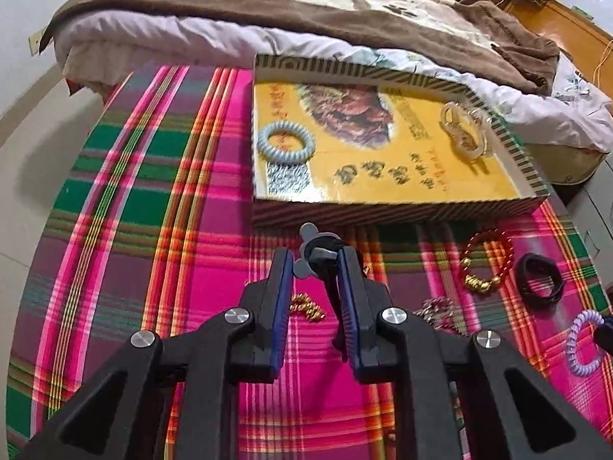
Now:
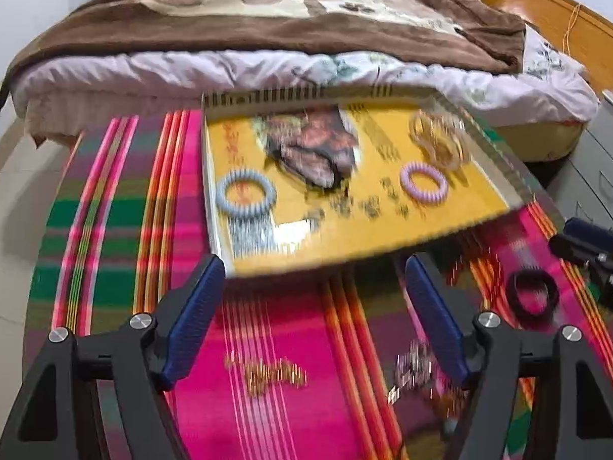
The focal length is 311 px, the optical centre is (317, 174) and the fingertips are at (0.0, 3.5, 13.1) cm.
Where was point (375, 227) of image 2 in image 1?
[401, 189]
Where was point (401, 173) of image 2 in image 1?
[429, 151]
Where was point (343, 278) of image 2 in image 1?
[368, 229]
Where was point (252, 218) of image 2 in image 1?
[289, 164]
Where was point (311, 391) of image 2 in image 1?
[324, 326]
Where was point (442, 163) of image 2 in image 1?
[467, 150]
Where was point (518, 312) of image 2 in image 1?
[525, 293]
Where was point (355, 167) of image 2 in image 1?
[388, 139]
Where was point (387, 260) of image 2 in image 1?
[409, 226]
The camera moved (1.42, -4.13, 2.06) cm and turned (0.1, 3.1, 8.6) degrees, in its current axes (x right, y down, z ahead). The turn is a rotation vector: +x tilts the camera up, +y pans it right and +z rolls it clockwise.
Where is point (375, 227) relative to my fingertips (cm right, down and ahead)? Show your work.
In image 1: (401, 189)
Lens distortion: small
With the camera's turn undone = (401, 189) rotated by (-0.1, -3.1, -8.6) degrees = (385, 178)
Shift in y = 178 - 227 = -49 px
Pixels from centre = 178 - 174 = 4 px
Depth = (focal length * move down - pixels from centre * move ahead) / shift = (311 * (-4.13) - 4 * 2.06) / (-49) = (-1284.43 - 8.24) / (-49) = -1292.67 / (-49) = 26.4 cm
Right of the camera = (x - centre x) * depth / focal length = (375 - 317) * 26.4 / 311 = 4.9 cm
Down from the camera = (y - centre y) * depth / focal length = (227 - 174) * 26.4 / 311 = 4.5 cm
Offset = (right, down, depth) - fingertips = (4.9, 4.5, 26.4) - (0.0, 3.5, 13.1) = (4.9, 1.0, 13.3) cm
If I closed now, would that point be between the fingertips? no
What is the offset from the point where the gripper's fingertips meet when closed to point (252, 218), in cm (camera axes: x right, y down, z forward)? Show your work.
In image 1: (289, 164)
Lens distortion: small
With the camera's turn undone = (289, 164) rotated by (-0.1, -3.1, -8.6) degrees = (271, 170)
Shift in y = 170 - 218 = -48 px
Pixels from centre = 170 - 174 = -4 px
Depth = (focal length * move down - pixels from centre * move ahead) / shift = (311 * (-4.13) - (-4) * 2.06) / (-48) = (-1284.43 - (-8.24)) / (-48) = -1276.19 / (-48) = 26.6 cm
Right of the camera ≈ -5.7 cm
Down from the camera ≈ 3.8 cm
Offset = (right, down, depth) - fingertips = (-5.7, 3.8, 26.6) - (0.0, 3.5, 13.1) = (-5.7, 0.3, 13.5) cm
If I closed now, would that point be between the fingertips? no
